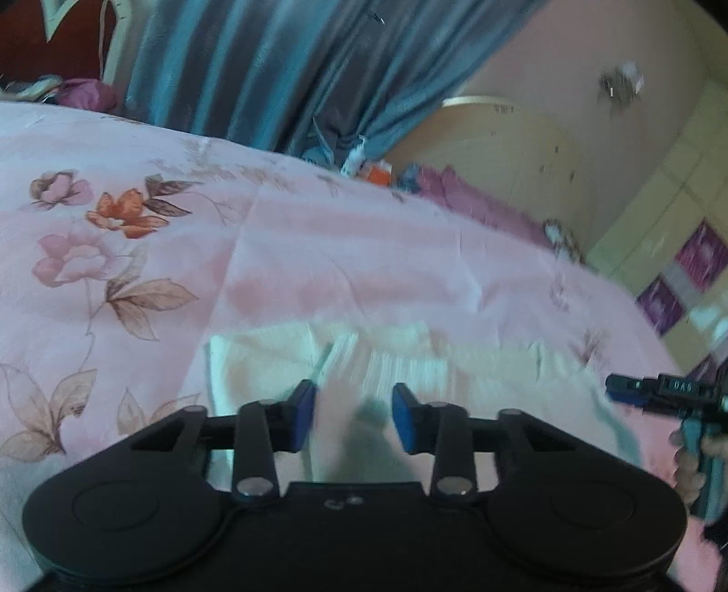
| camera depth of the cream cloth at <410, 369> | 19.7 cm |
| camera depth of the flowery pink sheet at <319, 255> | 24.4 cm |
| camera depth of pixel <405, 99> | 123.6 cm |
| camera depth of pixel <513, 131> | 144.7 cm |
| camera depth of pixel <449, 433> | 8.6 cm |
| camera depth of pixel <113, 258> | 15.0 cm |
